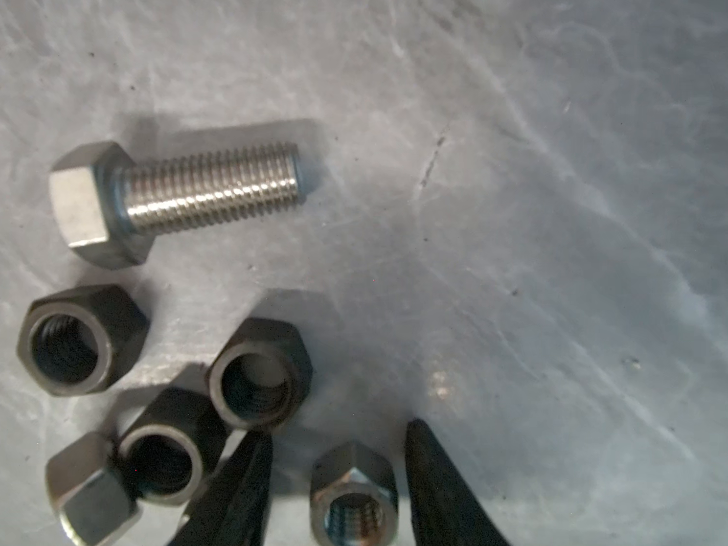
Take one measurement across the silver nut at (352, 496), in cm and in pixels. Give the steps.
True size: about 2.3 cm
Endpoints: (310, 496), (397, 496)
Size in the image = 397 - 310 = 87 px
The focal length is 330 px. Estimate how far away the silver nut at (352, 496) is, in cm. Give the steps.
Depth = focal length * true size / size in the image = 330 * 2.3 / 87 = 8.7 cm
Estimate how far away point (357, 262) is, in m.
0.090
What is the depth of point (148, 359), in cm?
9.4
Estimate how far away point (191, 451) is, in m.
0.082
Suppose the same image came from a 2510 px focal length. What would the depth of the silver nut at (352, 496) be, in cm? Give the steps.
Depth = focal length * true size / size in the image = 2510 * 2.3 / 87 = 66.4 cm
